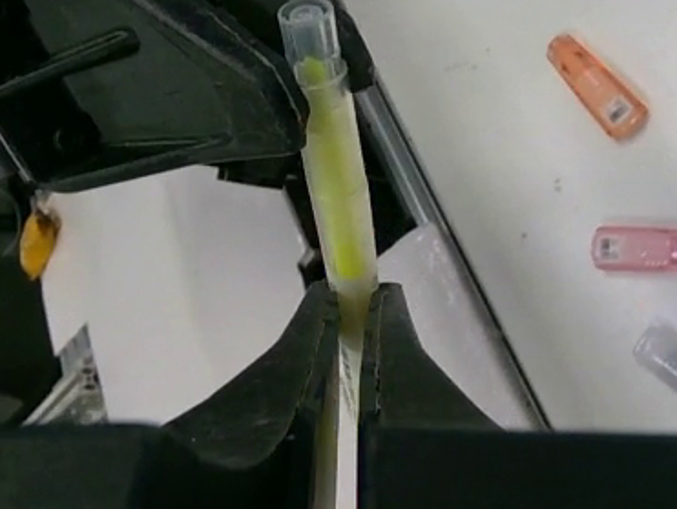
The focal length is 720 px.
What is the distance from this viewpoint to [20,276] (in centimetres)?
187.9

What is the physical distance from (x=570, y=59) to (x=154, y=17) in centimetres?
38.9

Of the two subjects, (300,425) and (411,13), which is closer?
(300,425)

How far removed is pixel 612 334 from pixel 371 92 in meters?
0.28

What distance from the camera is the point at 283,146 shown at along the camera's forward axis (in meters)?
0.11

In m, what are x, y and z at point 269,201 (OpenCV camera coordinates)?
(-0.064, -0.050, 0.672)

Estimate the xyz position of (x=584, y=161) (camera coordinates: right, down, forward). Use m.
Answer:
(0.158, -0.060, 0.447)

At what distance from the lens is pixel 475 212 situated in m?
0.51

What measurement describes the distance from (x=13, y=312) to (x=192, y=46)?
186.7cm

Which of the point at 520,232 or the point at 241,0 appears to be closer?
the point at 241,0

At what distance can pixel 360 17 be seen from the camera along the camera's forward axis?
1.976ft

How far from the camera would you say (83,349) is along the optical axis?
2.986 feet

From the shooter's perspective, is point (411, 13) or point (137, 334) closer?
point (411, 13)

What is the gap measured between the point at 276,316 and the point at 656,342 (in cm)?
34.7

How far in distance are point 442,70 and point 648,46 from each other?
0.528 feet

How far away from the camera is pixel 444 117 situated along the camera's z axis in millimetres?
532

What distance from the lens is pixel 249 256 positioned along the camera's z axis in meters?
0.69

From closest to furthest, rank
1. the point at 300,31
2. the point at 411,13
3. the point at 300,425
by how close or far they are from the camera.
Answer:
the point at 300,425, the point at 300,31, the point at 411,13

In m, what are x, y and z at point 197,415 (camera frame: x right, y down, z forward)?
(-0.015, 0.018, 0.081)

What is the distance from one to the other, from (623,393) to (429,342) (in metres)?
0.14

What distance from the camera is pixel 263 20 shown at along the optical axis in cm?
11.0

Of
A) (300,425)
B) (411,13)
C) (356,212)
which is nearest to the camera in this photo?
(300,425)

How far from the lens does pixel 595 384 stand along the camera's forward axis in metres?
0.44
